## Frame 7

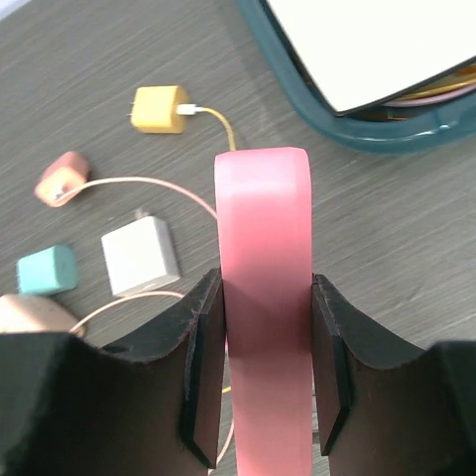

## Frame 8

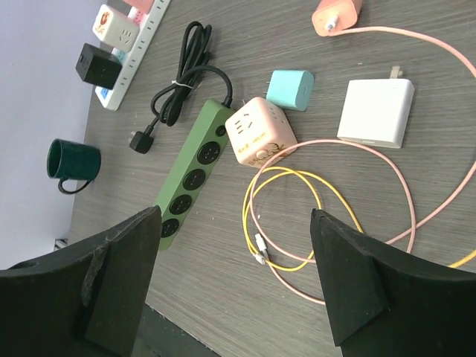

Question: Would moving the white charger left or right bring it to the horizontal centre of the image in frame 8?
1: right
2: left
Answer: 2

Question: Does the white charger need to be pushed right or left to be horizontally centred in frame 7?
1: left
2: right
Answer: 2

